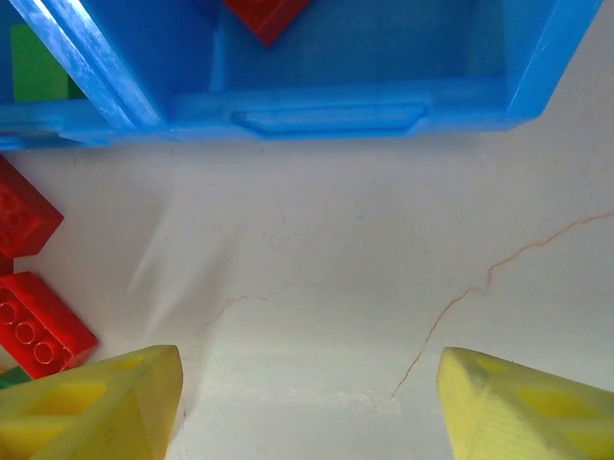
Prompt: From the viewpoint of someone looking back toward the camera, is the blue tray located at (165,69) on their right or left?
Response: Right.

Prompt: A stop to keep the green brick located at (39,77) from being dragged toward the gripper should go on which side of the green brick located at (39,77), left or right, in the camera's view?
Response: Right.

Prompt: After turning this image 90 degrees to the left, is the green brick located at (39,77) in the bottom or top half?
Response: Bottom.

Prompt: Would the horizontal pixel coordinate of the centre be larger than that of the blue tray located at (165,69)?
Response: Yes.

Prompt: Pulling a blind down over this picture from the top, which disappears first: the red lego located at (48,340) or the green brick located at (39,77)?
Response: The green brick.

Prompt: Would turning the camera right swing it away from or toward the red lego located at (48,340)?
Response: Away from.

